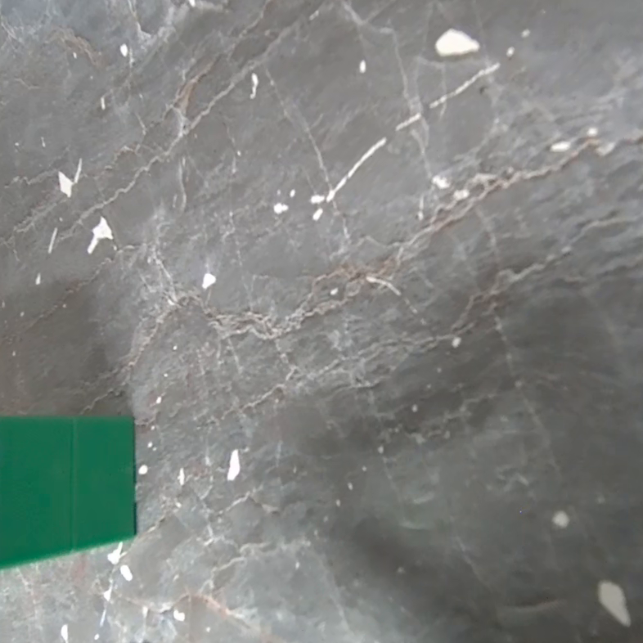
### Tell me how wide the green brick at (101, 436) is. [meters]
0.015

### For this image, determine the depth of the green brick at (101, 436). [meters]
0.148

